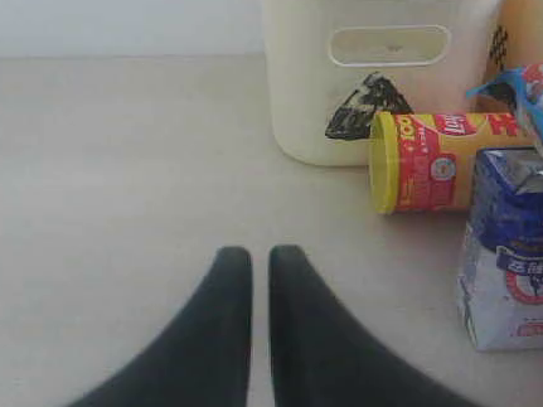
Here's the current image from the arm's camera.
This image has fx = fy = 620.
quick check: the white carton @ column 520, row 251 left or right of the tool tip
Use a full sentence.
The white carton @ column 520, row 251 lies to the gripper's right.
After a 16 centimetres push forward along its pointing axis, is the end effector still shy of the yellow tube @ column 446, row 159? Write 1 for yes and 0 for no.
1
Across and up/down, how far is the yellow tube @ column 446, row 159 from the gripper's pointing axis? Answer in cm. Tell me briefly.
Move 12 centimetres to the right and 8 centimetres down.
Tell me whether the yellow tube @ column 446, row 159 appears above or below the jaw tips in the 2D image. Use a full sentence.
In the 2D image, the yellow tube @ column 446, row 159 is above the jaw tips.
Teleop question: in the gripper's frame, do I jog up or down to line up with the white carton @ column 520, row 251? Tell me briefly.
It's down.
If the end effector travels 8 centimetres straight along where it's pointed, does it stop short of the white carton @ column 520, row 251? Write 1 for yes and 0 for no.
1
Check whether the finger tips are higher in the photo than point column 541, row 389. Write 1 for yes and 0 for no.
1.
